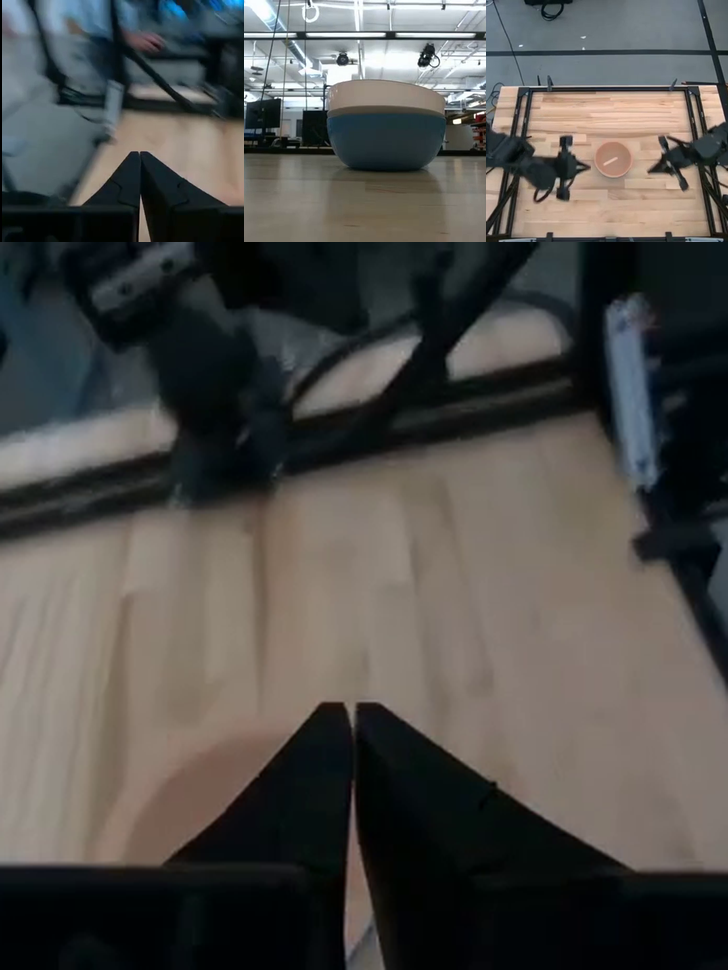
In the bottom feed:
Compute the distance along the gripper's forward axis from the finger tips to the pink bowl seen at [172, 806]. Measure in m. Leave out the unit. 0.286
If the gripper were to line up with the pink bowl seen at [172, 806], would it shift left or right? left
